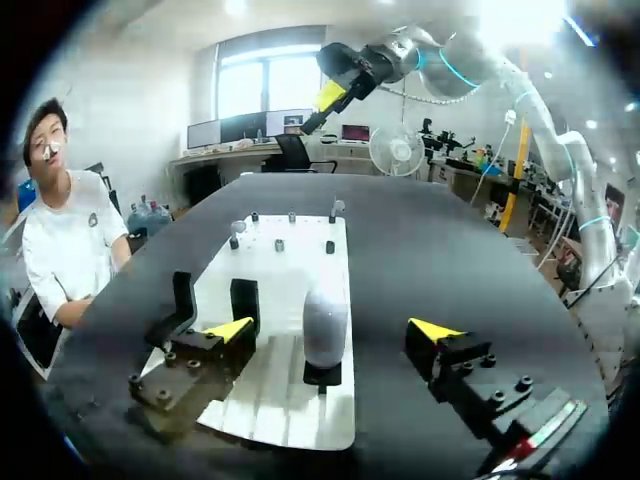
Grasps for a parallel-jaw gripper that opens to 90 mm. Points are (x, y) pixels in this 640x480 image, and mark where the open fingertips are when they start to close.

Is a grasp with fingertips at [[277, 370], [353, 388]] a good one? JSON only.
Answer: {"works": false, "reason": "misses"}

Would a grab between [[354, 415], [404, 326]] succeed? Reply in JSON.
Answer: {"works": false, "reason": "misses"}

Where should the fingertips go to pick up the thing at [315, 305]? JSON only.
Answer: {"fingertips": [[284, 343], [365, 344]]}

